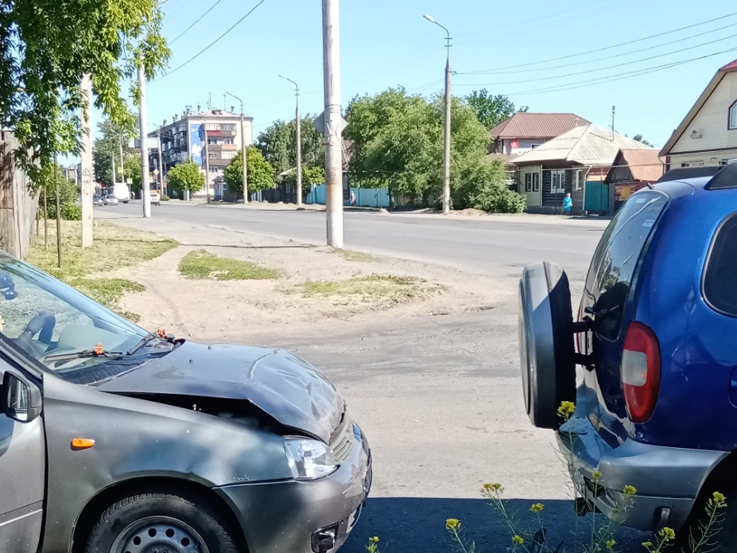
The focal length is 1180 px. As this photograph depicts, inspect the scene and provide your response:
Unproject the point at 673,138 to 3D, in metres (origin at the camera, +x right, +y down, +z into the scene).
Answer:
(17.10, -7.63, 67.77)

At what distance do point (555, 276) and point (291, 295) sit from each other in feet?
46.5

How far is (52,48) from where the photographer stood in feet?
50.6

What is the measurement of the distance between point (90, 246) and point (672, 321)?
29.3 m

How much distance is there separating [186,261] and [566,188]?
56.3 m

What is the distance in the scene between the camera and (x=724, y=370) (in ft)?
15.5

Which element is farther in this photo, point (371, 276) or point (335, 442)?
point (371, 276)

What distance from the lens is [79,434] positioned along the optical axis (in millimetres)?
5013

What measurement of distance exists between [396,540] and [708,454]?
2.09 meters

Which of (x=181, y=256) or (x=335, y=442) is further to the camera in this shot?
(x=181, y=256)

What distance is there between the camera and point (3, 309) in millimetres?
5607

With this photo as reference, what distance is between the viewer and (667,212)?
505 cm

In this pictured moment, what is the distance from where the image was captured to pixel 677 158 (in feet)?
214

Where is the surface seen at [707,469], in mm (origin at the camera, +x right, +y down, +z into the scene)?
(1344, 766, 4679)

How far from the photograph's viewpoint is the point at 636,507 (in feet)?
15.5

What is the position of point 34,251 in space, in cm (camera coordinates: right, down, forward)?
(-781, -57, 2745)

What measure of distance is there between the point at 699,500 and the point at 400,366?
8.10 metres

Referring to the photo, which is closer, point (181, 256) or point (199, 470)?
point (199, 470)

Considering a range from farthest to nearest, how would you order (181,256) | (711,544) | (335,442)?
(181,256)
(335,442)
(711,544)

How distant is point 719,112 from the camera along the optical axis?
62817 mm

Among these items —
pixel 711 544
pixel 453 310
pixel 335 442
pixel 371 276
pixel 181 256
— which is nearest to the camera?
pixel 711 544

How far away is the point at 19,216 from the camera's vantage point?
24454 mm

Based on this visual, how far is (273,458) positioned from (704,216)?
208 cm
